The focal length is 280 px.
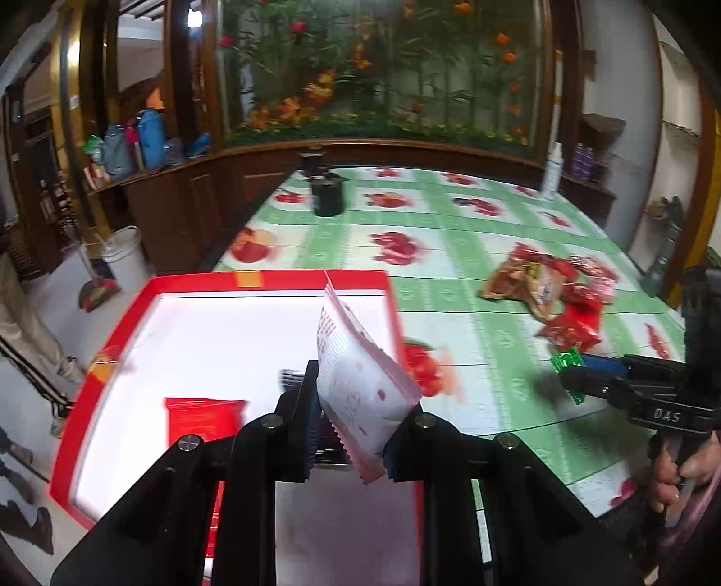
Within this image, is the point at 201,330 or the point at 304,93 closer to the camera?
the point at 201,330

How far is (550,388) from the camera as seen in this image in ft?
0.627

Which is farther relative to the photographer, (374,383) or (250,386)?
(250,386)

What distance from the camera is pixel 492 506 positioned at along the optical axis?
0.051m

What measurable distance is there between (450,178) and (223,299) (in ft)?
2.073

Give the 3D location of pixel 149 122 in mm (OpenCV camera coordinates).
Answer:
(-1078, -950, 1007)

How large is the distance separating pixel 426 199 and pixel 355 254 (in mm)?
259

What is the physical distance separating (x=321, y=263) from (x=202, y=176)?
1.298m

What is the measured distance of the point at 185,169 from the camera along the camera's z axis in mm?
1154

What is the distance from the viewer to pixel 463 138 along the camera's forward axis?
119.9 centimetres

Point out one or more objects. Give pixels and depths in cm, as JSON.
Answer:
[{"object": "pink packet", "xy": [360, 387], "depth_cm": 8.1}, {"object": "red box", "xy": [270, 280], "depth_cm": 26.4}]

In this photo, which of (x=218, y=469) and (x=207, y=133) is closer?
(x=218, y=469)

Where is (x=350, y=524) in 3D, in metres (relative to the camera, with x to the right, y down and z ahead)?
(0.002, 0.130, 0.118)

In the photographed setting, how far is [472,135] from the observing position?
1194mm

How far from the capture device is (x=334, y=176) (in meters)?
0.457

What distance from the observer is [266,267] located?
341mm

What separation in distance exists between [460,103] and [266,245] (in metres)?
1.381

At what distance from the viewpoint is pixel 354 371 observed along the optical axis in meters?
0.084
